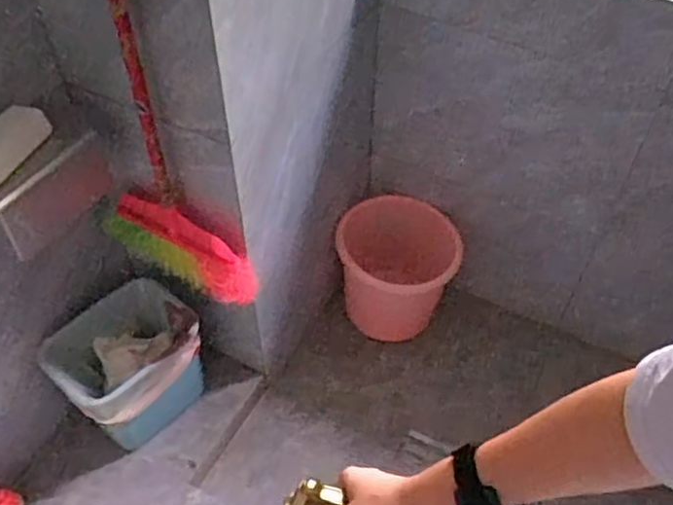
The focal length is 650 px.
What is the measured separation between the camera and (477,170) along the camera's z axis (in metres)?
1.562

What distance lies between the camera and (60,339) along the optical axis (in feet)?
4.514

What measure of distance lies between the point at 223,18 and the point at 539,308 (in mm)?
1112

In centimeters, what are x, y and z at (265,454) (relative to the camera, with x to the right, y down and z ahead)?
(-15.9, 46.8, 151.8)

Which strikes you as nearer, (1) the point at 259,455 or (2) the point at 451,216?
(1) the point at 259,455

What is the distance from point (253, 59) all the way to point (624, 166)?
82.4 centimetres

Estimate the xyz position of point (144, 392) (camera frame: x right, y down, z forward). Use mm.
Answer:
(-367, 272, 1297)

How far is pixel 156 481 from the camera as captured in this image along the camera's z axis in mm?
1406

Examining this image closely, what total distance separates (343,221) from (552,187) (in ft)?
1.666

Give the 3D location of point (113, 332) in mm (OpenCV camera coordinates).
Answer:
(-459, 167, 1402)

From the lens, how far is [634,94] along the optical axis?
123.6 centimetres

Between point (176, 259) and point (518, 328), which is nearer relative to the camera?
point (176, 259)

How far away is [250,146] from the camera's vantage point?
133.4cm

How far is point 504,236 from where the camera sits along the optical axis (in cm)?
160.3

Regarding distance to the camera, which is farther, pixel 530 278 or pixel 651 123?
pixel 530 278

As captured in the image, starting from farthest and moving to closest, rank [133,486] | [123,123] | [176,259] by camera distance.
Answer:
[133,486]
[176,259]
[123,123]

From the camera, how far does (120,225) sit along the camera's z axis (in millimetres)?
1280

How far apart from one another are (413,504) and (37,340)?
1.002 m

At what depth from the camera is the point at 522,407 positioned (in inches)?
65.66

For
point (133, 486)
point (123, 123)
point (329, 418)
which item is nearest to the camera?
point (123, 123)

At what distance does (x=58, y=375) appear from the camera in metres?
1.280

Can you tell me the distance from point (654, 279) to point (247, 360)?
100.9cm

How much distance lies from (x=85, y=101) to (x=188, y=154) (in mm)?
180
